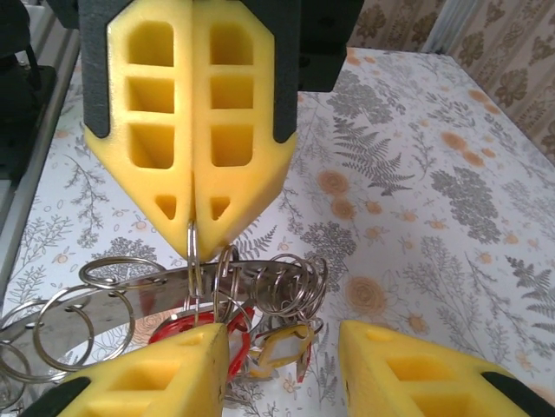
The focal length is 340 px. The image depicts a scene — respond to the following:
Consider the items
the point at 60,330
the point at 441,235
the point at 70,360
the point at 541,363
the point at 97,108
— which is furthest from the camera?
the point at 441,235

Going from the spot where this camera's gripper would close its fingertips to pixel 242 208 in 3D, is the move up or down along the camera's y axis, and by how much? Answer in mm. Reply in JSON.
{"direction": "up", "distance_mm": 35}

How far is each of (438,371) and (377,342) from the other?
0.013m

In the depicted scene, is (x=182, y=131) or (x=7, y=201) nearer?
(x=182, y=131)

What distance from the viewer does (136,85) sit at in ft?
0.268

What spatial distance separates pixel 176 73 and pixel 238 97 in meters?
0.016

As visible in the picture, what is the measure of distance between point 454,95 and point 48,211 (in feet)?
2.137

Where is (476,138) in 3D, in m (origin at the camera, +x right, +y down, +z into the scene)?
(0.314, -0.111, 0.536)

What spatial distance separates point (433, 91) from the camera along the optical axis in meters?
0.608

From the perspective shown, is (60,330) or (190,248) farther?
(60,330)

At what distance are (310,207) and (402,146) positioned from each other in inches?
7.74

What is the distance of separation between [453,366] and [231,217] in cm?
5.7

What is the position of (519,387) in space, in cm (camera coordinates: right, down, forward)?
(4.2, 3.1, 5.8)

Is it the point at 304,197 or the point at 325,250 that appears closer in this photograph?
the point at 325,250

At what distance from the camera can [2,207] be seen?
12.64 inches

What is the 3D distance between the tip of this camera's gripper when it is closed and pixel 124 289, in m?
0.070

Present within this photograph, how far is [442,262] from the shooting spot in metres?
0.368

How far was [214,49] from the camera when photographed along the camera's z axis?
0.084 metres

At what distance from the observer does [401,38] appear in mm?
766

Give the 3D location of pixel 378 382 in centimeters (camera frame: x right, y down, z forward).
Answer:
(1.8, 3.1, 6.1)

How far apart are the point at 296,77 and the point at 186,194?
39 mm

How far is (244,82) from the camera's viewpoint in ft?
0.273

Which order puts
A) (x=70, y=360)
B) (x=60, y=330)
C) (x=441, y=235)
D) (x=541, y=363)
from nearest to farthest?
(x=60, y=330)
(x=70, y=360)
(x=541, y=363)
(x=441, y=235)

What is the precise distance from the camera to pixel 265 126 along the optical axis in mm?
83

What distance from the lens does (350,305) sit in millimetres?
319

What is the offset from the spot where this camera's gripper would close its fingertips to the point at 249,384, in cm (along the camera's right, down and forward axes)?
(-2.5, 10.1, 16.8)

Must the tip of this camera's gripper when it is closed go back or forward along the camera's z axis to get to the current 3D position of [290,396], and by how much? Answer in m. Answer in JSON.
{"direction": "forward", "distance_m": 0.168}
